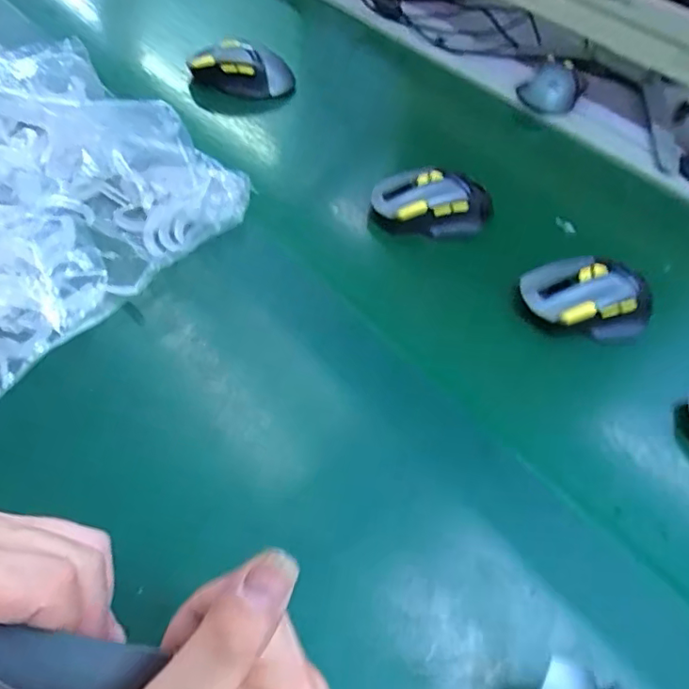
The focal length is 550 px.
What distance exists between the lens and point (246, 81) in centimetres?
63.2

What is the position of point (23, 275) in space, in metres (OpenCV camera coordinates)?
(-0.225, -0.049, 0.385)

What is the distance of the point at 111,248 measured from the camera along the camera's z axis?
1.405 ft

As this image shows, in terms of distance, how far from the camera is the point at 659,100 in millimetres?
742

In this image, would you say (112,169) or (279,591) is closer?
(279,591)

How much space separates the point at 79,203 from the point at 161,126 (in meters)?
0.10

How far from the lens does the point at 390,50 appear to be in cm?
75.0

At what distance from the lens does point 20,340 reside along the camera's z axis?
1.188ft

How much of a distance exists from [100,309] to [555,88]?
597 mm

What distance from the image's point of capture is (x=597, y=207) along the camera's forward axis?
591mm

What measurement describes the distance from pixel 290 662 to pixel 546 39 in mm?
773

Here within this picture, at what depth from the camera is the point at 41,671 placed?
18.9 cm

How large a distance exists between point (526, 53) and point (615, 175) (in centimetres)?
27.9

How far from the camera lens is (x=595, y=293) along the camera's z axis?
0.43 metres

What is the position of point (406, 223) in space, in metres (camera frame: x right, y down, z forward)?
(0.054, -0.106, 0.481)

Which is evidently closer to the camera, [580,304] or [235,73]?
[580,304]

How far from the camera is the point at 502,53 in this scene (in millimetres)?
753

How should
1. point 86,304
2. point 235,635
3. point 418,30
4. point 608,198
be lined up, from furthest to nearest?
1. point 418,30
2. point 608,198
3. point 86,304
4. point 235,635

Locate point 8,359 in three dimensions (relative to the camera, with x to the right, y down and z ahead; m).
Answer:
(-0.218, 0.009, 0.357)

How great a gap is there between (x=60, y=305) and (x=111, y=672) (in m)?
0.26

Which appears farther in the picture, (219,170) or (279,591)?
(219,170)

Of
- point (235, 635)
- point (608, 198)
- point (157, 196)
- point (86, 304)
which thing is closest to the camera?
point (235, 635)

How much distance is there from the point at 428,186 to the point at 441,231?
1.66 inches
